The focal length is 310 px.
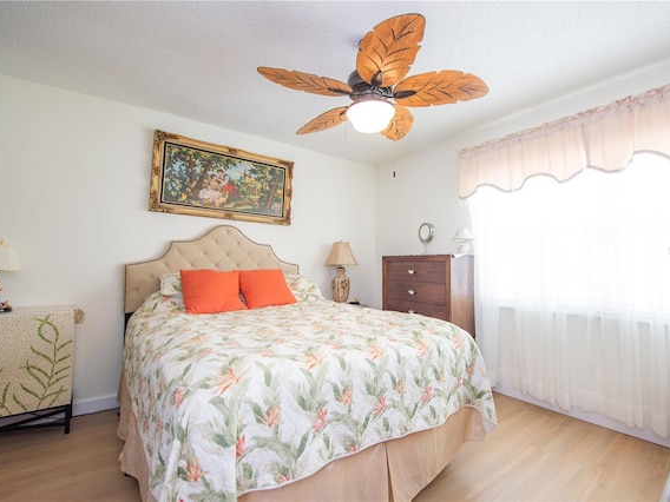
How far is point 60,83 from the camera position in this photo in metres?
2.30

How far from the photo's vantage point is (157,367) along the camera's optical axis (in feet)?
4.07

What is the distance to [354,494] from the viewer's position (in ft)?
4.10

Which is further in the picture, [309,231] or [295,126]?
[309,231]

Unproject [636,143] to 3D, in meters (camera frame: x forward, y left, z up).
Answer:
(2.04, -1.99, 0.71)

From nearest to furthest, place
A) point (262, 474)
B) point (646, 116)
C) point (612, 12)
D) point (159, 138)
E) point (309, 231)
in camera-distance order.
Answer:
1. point (262, 474)
2. point (612, 12)
3. point (646, 116)
4. point (159, 138)
5. point (309, 231)

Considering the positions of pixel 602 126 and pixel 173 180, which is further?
pixel 173 180

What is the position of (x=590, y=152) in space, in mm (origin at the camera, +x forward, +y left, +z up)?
(2230, -1844, 712)

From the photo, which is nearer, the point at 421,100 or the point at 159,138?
the point at 421,100

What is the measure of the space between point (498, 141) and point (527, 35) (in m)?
1.10

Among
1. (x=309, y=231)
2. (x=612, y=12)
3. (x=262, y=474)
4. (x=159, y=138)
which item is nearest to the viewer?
(x=262, y=474)

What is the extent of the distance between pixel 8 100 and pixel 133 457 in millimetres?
2646

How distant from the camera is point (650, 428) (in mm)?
1986

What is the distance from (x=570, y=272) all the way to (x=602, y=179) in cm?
71

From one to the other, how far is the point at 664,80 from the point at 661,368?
185 cm

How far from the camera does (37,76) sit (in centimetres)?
222

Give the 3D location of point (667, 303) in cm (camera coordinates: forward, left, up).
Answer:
(195, -209, -33)

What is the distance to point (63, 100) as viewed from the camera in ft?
7.82

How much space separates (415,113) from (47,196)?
3.04 meters

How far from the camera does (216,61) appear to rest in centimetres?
203

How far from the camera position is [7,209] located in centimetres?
219

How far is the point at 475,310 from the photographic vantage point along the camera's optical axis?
2.97 m

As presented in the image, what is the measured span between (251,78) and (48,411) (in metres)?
2.84
